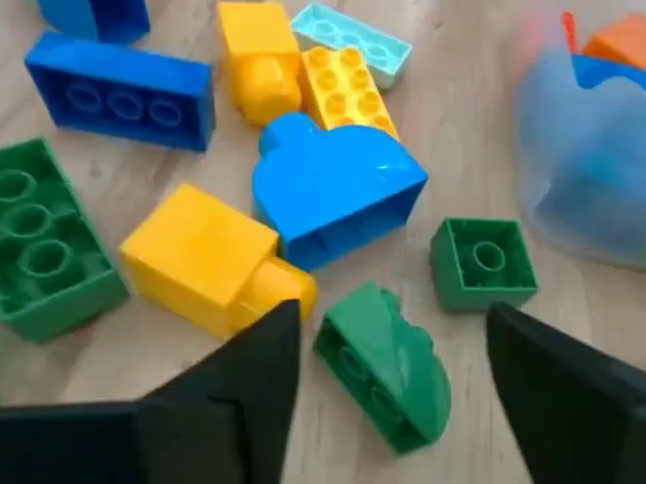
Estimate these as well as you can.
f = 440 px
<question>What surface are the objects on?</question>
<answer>A light wooden surface</answer>
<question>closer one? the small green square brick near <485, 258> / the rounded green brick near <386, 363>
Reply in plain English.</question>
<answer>Closer: the rounded green brick</answer>
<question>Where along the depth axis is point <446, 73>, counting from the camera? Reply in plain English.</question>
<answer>Estimated at 0.251 metres.</answer>
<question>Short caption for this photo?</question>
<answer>Colorful toy bricks scattered about</answer>
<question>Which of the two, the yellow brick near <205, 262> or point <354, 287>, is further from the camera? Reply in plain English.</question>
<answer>Looks like point <354, 287>.</answer>
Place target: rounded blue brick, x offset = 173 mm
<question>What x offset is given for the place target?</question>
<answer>The x offset given is 173 mm.</answer>
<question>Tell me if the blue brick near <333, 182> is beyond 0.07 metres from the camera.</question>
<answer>Yes</answer>
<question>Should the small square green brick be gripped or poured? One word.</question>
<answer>Gripped</answer>
